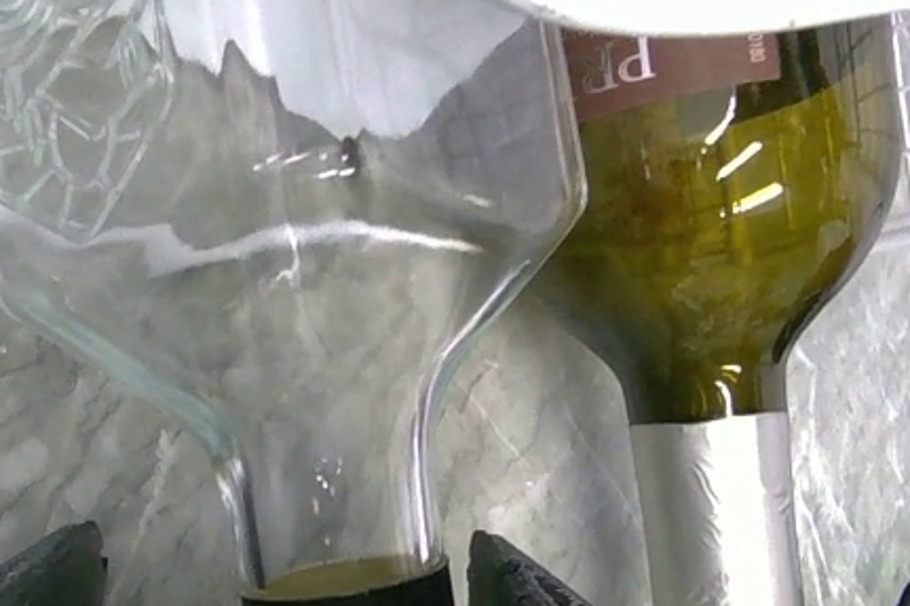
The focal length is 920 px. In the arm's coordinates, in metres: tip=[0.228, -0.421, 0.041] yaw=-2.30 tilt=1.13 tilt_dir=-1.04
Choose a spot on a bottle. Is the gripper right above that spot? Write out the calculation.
Bottle: at (735, 129)
Where the gripper would land: (283, 549)
Offset right in the picture: about 0.055 m
Offset up in the picture: about 0.068 m
Picture right, in the arm's axes = (cos(yaw), sin(yaw)) = (cos(-2.30), sin(-2.30)) = (-0.666, -0.746)
Picture up, in the arm's axes = (-sin(yaw), cos(yaw)) = (0.746, -0.666)
Move = offset right * picture right + offset up * picture up = 0.055 * (-0.666, -0.746) + 0.068 * (0.746, -0.666) = (0.014, -0.086) m
Target = tip + move = (0.228, -0.421) + (0.014, -0.086) = (0.242, -0.507) m
Length of the move = sqrt(0.014^2 + (-0.086)^2) = 0.087 m
Lined up (within 0.02 m)? 0.087 >= 0.02, so no
